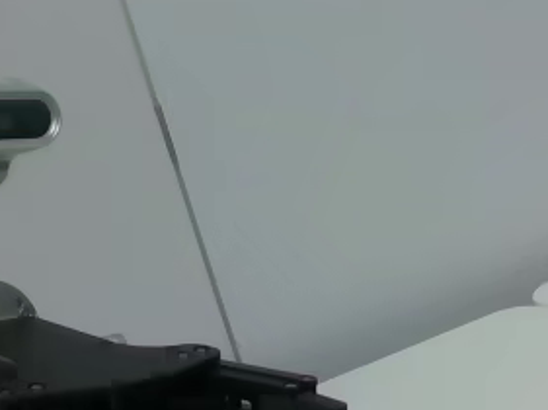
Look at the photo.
the surface at (449, 377) distance from lens:
32 in
the surface at (6, 270) camera depth:
34 in
range to the surface at (439, 325):
38 in
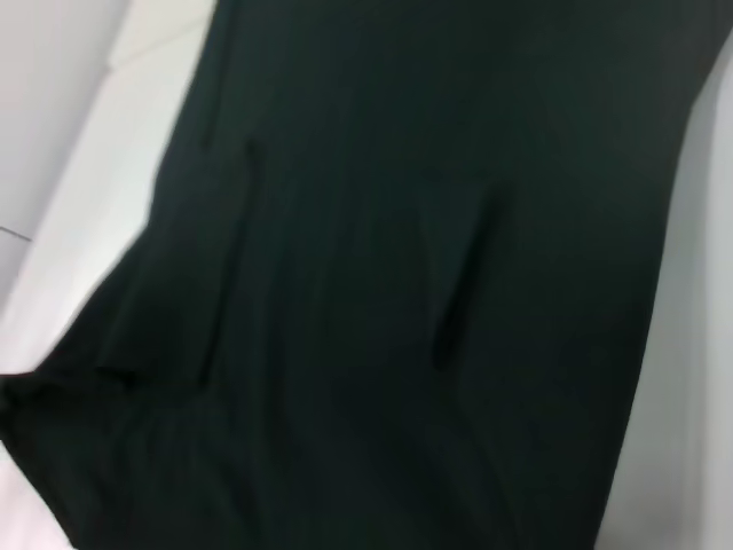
the surface at (335, 384) distance from lens:
13 in
the surface at (175, 190) camera depth:
22 in
range to the surface at (582, 56):
12 in
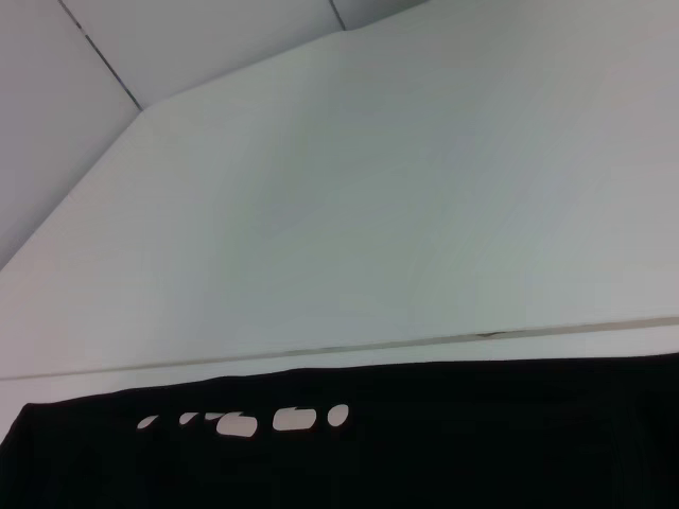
the surface at (87, 56) distance from lens:
40 in
the surface at (563, 86) camera depth:
21 in
range to the surface at (445, 64):
27 in
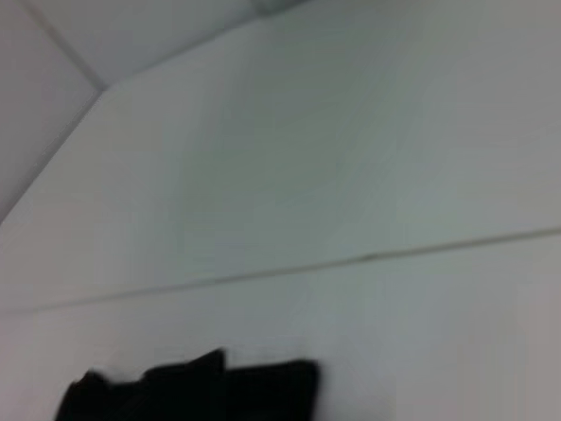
the surface at (243, 118) distance from lens:
29 in
the surface at (455, 26) camera depth:
24 in
range to the surface at (257, 271):
20 in
